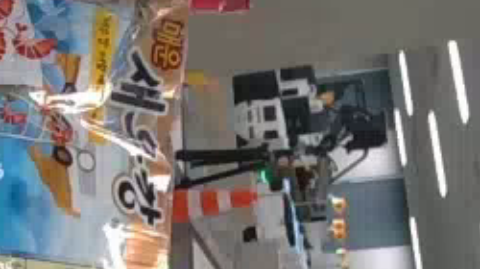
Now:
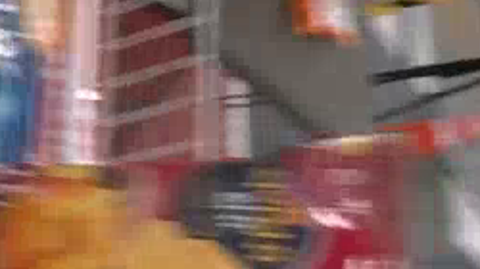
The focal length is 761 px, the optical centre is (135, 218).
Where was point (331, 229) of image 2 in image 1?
out of view
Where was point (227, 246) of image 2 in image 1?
out of view
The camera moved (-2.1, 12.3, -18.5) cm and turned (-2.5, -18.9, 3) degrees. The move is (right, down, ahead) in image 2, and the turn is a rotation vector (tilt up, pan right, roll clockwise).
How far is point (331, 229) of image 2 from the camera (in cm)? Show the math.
In image 1: out of view, so can't triangulate
Depth by eye ≈ 34.9 cm
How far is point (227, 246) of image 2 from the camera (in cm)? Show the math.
In image 1: out of view, so can't triangulate
Depth by eye ≈ 34.1 cm
